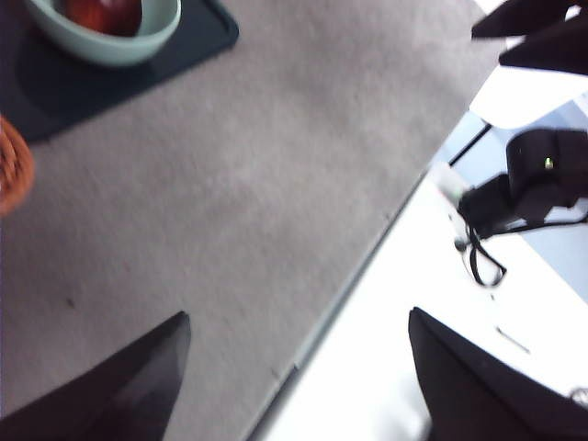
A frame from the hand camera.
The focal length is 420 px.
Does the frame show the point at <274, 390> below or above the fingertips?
below
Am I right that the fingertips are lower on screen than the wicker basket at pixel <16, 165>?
yes
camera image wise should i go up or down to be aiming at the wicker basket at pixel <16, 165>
up
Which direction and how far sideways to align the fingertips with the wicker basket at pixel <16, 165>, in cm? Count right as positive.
-16.5
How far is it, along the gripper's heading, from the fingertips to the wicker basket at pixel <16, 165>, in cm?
13.3
